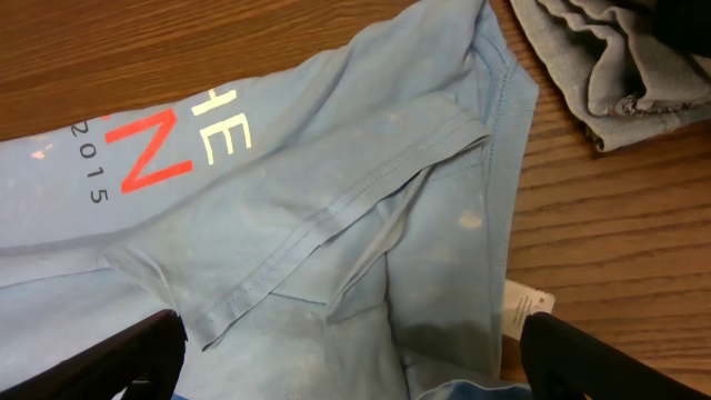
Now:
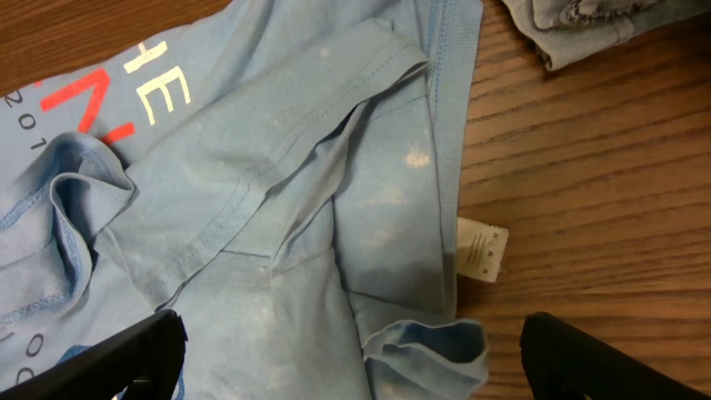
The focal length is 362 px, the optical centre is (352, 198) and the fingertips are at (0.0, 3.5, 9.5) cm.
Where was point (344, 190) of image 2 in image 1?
[397, 245]
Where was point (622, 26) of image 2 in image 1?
[669, 119]
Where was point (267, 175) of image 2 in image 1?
[325, 224]
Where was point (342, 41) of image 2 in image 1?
[411, 109]
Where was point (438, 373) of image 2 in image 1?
out of view
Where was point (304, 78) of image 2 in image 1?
[372, 138]
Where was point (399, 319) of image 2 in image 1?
[454, 378]
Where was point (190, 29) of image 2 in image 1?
[261, 81]
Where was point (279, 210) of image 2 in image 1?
[331, 259]
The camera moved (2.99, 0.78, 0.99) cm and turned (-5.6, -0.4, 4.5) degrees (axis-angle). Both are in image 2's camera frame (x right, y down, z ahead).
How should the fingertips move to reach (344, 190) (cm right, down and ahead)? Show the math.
Same point in image 1: (397, 245)
Lens distortion: small
Without the rotation = (397, 245) rotated by (5.6, 0.4, -4.5) degrees = (401, 206)
Shift in x = 401 - 344 = 57 px
Pixels from centre = 401 - 352 = 49 px
Depth = (focal length * move right - pixels from centre * move ahead) / shift = (362 * 2.99 - 49 * 0.99) / 57 = (1082.38 - 48.51) / 57 = 1033.87 / 57 = 18.1 cm
Right of the camera = (x - centre x) * depth / focal length = (344 - 352) * 18.1 / 362 = -0.4 cm
Down from the camera = (y - centre y) * depth / focal length = (190 - 198) * 18.1 / 362 = -0.4 cm
Offset = (right, down, depth) - fingertips = (-0.4, -0.4, 18.1) - (0.0, 3.5, 9.5) = (-0.4, -3.9, 8.6) cm
Between the fingers? no
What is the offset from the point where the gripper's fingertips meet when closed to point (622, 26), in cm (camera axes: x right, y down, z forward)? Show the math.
Same point in image 1: (669, 119)
Lens distortion: small
Without the rotation = (669, 119) rotated by (5.6, 0.4, -4.5) degrees = (674, 54)
Shift in x = 674 - 622 = 52 px
Pixels from centre = 674 - 352 = 322 px
Depth = (focal length * move right - pixels from centre * move ahead) / shift = (362 * 2.99 - 322 * 0.99) / 52 = (1082.38 - 318.78) / 52 = 763.6 / 52 = 14.7 cm
Right of the camera: about 11.2 cm
Down from the camera: about -7.1 cm
Offset = (right, down, depth) - fingertips = (11.2, -7.1, 14.7) - (0.0, 3.5, 9.5) = (11.2, -10.6, 5.2) cm
Between the fingers? no
